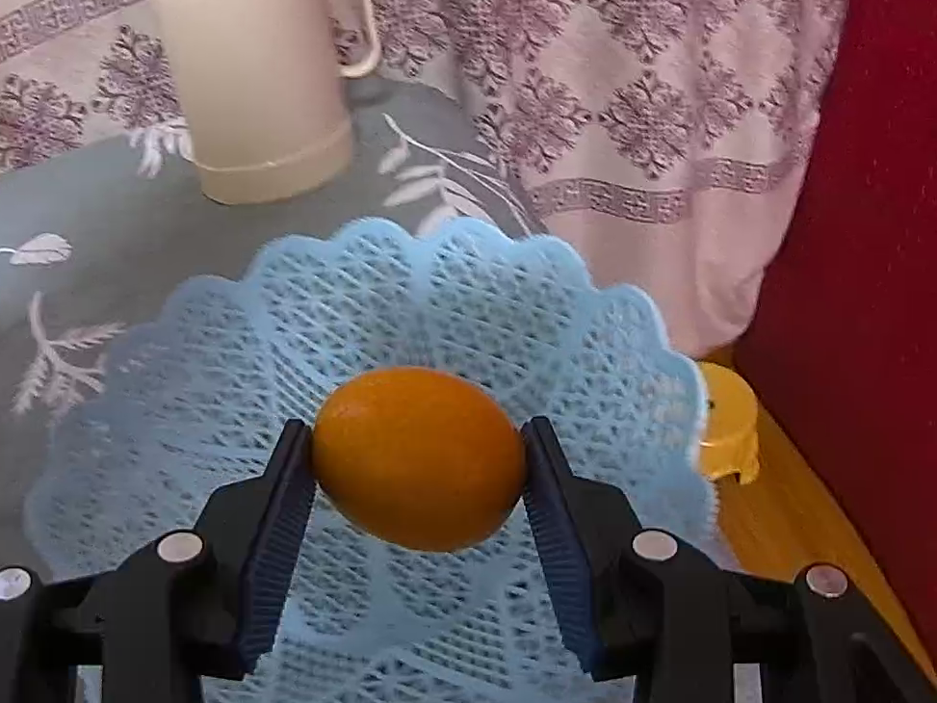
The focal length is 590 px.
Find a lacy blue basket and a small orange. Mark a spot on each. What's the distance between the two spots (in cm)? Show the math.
Lacy blue basket: pixel (409, 674), depth: about 14.6 cm
Small orange: pixel (414, 453), depth: about 10.2 cm
Difference across the image: about 8.5 cm
Depth difference = 14.6 - 10.2 = 4.4 cm
Total distance = sqrt(difference across the image^2 + depth difference^2) = sqrt(8.5^2 + 4.4^2) = 9.6 cm
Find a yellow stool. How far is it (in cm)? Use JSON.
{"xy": [730, 439], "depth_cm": 83.7}
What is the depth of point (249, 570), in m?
0.074
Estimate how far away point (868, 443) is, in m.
0.739
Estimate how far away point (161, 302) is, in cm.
32.2
